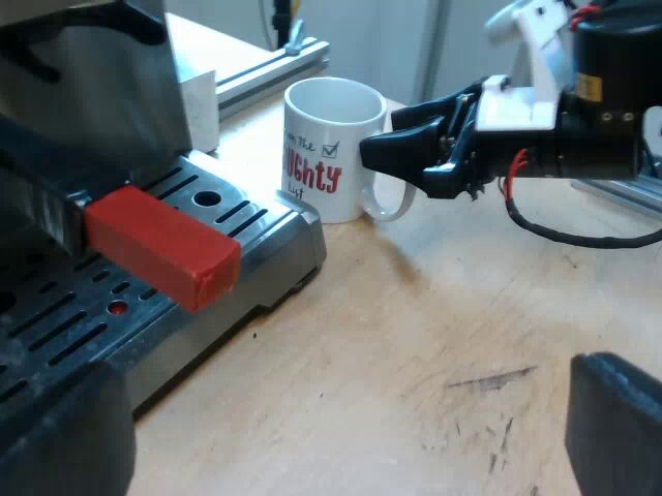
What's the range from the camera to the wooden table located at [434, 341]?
Approximately 17.2 in
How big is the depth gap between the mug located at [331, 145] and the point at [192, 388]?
Approximately 3.6 in
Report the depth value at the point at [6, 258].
Approximately 14.8 in
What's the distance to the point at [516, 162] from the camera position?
Approximately 16.1 in
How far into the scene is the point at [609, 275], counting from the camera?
Approximately 20.2 in
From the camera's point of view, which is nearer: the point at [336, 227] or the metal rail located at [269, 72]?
The point at [336, 227]
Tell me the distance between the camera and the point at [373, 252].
Approximately 19.9 in
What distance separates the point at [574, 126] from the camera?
Approximately 15.1 in
